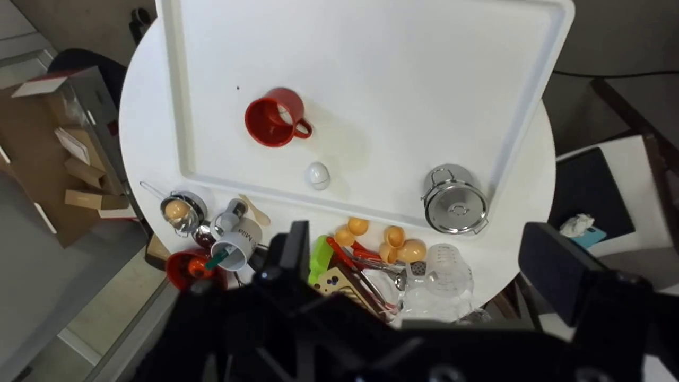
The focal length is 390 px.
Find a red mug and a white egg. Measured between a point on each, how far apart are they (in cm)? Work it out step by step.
Red mug: at (272, 131), depth ≈ 70.6 cm
White egg: at (316, 170), depth ≈ 74.6 cm
Gap across the image ≈ 10.4 cm
Depth gap = 74.6 - 70.6 = 4.0 cm
Total distance = sqrt(gap across the image^2 + depth gap^2) = sqrt(10.4^2 + 4.0^2) = 11.1 cm
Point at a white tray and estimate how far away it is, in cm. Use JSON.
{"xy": [418, 75], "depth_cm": 64.4}
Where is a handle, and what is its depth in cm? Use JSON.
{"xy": [300, 134], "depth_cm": 68.7}
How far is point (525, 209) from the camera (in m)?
0.739
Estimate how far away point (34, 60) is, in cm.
193.6
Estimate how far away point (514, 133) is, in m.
0.657
